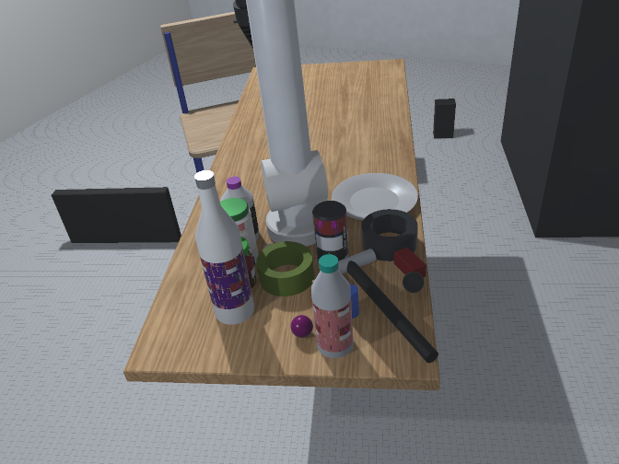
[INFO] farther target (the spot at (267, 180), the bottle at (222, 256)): The spot at (267, 180)
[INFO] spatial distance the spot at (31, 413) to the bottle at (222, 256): 133 centimetres
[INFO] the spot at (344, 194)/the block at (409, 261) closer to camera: The block at (409, 261)
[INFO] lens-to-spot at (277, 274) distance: 108 centimetres
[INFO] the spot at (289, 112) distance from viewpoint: 107 centimetres
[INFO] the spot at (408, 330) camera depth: 97 centimetres
